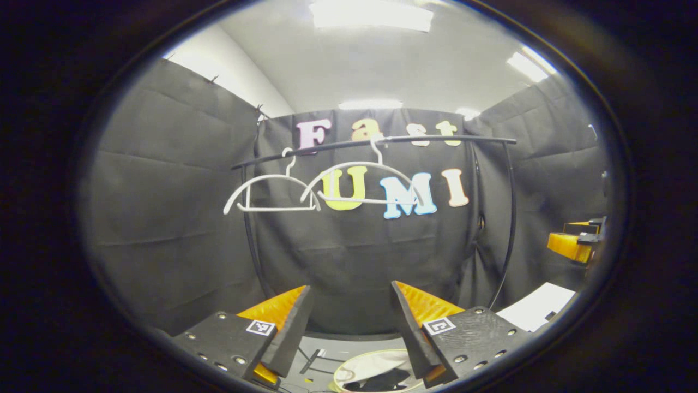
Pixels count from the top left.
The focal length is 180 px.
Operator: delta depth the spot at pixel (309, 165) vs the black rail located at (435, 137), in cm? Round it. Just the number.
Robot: 77
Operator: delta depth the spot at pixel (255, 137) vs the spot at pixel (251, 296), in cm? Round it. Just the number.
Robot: 40
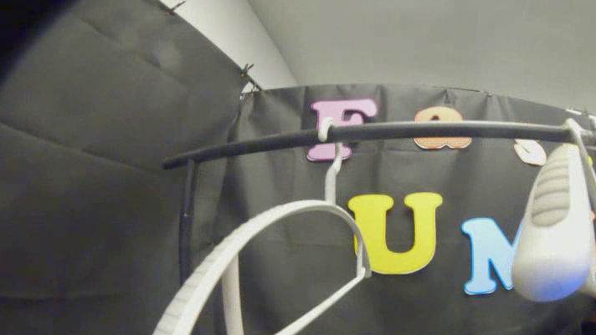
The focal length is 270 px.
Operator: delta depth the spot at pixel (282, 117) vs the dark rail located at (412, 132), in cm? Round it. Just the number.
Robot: 99
